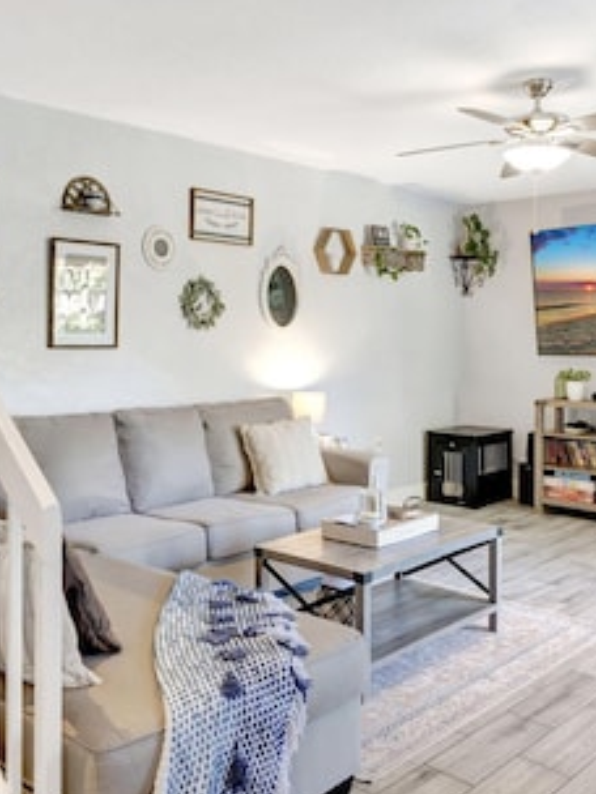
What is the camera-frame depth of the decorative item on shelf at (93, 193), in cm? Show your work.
Opposite edges: (59, 205), (119, 211)
Real size across the view ≈ 32.6 cm
Apparent size = √((119 - 59)² + (211 - 205)²) = 60 px
Focal length ≈ 820 px
Distance from the camera = focal length × real size / apparent size = 820 × 32.6 / 60 = 445.5 cm
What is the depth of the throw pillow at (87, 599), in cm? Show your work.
Opposite edges: (64, 540), (110, 656)
Real size across the view ≈ 34.4 cm
Apparent size = √((110 - 64)² + (656 - 540)²) = 125 px
Distance from the camera = focal length × real size / apparent size = 820 × 34.4 / 125 = 225.7 cm
